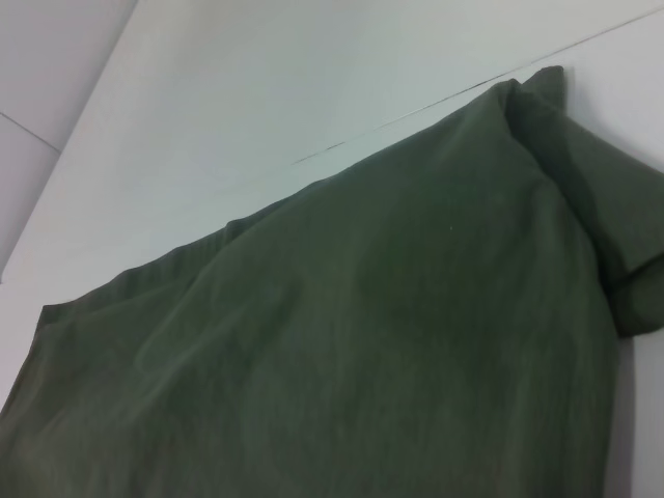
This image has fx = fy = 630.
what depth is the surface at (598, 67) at ~30.8 centimeters
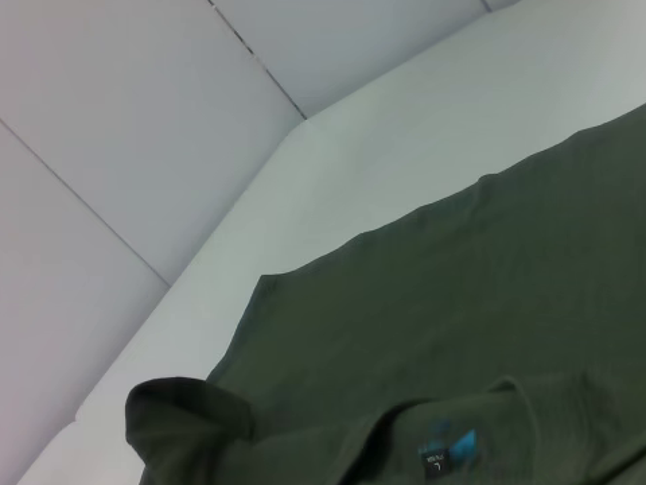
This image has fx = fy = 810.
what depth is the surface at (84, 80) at ~109.1 centimeters
